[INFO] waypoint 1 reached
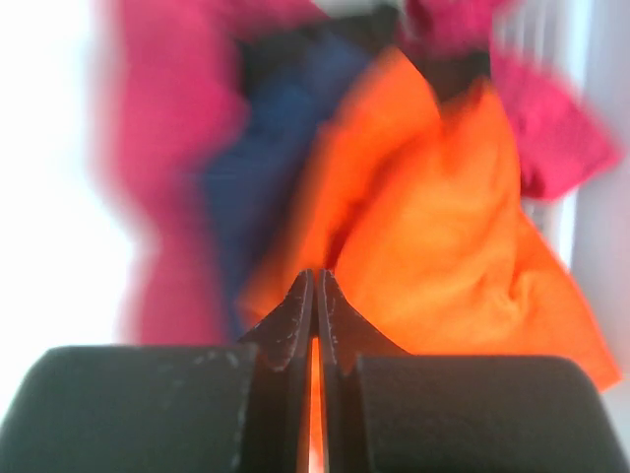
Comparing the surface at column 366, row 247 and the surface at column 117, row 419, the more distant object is the surface at column 366, row 247.
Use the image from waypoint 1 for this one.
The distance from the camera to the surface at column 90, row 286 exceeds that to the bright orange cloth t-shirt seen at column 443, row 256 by 3.6 cm.
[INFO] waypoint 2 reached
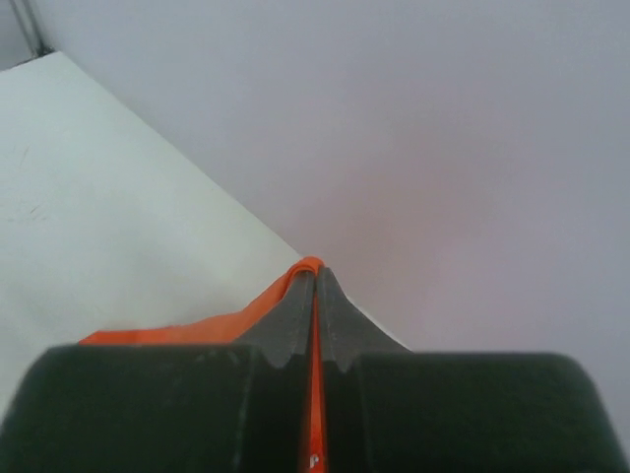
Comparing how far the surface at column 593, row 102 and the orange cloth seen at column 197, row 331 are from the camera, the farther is the orange cloth seen at column 197, row 331.
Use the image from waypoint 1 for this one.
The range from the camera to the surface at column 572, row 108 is 28.9 cm.
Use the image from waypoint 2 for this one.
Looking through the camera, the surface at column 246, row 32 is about 40.3 cm away.
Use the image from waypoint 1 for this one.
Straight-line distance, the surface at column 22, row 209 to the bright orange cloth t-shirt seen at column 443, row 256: 26.7 cm.
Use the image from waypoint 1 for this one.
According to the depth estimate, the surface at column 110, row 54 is 25.2 cm from the camera.
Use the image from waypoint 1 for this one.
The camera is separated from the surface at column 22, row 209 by 24.6 cm.
